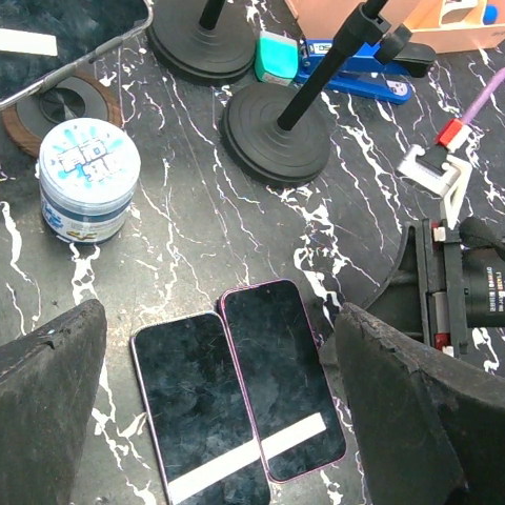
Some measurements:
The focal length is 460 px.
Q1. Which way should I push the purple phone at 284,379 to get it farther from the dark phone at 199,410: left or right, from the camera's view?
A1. right

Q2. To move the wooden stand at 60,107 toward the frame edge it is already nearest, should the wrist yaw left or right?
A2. right

